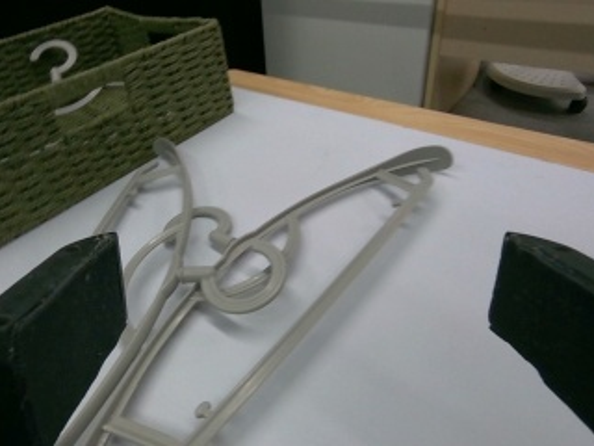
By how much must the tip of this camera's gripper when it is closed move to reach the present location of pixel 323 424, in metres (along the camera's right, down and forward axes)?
(0.014, 0.110, 0.122)

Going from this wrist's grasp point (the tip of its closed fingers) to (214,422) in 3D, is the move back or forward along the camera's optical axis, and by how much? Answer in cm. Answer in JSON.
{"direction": "forward", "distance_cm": 12.0}

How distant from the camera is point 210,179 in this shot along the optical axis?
0.437 metres

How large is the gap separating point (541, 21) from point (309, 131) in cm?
112.6

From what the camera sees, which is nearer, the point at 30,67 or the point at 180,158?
the point at 180,158

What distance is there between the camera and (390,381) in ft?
0.825

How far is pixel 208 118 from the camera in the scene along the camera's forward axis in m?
0.526

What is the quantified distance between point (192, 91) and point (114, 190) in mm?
157

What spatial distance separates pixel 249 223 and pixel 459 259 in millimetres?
181

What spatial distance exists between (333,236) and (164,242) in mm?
153

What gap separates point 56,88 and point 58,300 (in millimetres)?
382

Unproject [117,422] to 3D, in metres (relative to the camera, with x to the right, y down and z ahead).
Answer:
(-0.107, 0.119, 0.232)

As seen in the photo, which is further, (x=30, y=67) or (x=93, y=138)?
(x=30, y=67)

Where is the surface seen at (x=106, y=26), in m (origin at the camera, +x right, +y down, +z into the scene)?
(-0.303, -0.312, 0.620)

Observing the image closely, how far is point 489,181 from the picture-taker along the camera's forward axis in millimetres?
398

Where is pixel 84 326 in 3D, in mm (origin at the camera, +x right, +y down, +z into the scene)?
(-40, 20, 74)

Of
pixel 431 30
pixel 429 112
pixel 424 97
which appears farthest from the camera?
pixel 424 97

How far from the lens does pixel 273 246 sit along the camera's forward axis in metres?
0.336

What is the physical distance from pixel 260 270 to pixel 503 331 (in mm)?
250

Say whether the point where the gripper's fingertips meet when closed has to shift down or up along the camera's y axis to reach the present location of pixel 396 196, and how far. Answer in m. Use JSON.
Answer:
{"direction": "up", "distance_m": 0.032}

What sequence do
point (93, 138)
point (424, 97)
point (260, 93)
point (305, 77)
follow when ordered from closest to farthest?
1. point (93, 138)
2. point (260, 93)
3. point (424, 97)
4. point (305, 77)

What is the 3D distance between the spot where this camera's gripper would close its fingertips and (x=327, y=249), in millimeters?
231

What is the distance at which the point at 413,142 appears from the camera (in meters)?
0.464

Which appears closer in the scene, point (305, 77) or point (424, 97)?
point (424, 97)

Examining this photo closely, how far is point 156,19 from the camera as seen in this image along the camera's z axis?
0.558 m

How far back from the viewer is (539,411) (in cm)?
23.4

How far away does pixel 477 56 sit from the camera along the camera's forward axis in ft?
4.547
